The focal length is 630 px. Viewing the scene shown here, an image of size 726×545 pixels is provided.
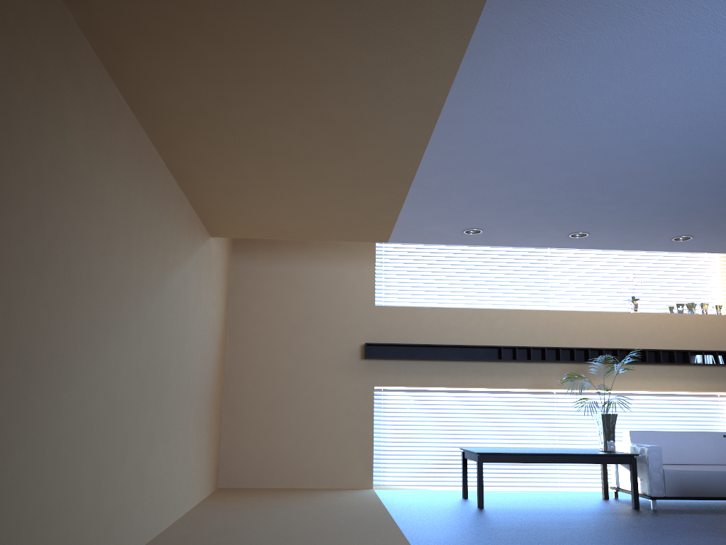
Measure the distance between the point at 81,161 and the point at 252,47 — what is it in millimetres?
1125

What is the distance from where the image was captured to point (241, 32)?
11.0ft

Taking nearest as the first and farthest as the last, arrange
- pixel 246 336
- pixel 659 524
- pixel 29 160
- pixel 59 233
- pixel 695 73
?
pixel 29 160 < pixel 59 233 < pixel 695 73 < pixel 659 524 < pixel 246 336

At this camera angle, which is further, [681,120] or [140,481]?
[140,481]

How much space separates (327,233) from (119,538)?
394cm

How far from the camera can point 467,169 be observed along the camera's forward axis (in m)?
5.21

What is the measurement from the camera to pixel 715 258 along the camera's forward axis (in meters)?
9.99

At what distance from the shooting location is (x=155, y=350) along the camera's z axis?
16.6ft

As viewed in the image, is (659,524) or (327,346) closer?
(659,524)

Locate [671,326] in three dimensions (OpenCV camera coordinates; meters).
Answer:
(4.57, 0.55, 9.32)

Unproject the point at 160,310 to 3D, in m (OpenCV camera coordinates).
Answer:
(-1.67, 0.18, 5.19)

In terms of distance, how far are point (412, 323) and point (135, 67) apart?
19.7ft

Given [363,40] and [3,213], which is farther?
[363,40]

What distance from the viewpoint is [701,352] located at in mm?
9099

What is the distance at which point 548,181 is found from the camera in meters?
5.45

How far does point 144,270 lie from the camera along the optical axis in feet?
15.4

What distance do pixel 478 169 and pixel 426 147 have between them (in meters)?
0.63

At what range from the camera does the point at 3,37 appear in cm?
257

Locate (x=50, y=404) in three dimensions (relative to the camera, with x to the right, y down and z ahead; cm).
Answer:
(-155, 57, 312)

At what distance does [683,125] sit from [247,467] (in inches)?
262

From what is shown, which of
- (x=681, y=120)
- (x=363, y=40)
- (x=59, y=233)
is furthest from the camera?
(x=681, y=120)

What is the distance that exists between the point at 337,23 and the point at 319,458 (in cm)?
653

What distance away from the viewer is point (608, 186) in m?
5.55
